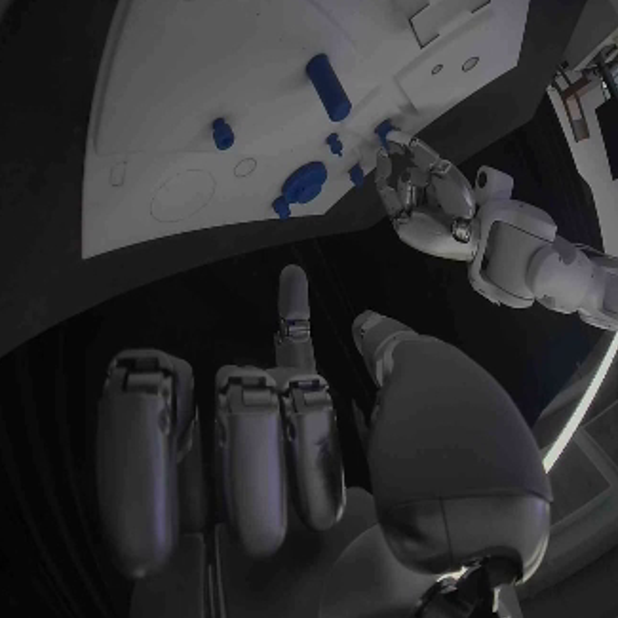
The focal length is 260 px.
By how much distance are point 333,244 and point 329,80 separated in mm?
839

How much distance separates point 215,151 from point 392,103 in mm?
197

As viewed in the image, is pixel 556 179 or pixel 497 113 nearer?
pixel 497 113

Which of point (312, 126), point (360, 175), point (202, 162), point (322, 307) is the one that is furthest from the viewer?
point (322, 307)

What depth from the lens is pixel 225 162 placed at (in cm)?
21.3

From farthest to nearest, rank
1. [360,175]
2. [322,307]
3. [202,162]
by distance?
[322,307]
[360,175]
[202,162]

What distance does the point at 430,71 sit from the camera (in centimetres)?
20.4

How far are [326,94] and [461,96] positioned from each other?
27.4cm

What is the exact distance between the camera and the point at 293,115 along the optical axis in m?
0.191

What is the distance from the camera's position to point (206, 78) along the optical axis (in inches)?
4.75

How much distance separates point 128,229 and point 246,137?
0.410 ft

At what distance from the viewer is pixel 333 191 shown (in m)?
0.415

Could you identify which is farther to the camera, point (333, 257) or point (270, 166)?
point (333, 257)

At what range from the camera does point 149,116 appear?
119mm

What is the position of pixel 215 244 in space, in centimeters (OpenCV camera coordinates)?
(-13.2, -7.5, 35.0)

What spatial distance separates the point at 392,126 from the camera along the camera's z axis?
0.935 ft

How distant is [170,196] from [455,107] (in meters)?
0.399

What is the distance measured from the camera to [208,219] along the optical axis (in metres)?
0.280

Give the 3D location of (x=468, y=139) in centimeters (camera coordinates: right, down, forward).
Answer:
(36.1, -33.4, 48.1)

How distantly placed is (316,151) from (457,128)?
32.2cm

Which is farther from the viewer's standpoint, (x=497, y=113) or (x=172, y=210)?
(x=497, y=113)

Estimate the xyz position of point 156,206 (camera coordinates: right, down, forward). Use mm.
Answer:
(-138, -76, 206)

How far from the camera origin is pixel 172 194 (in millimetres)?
207
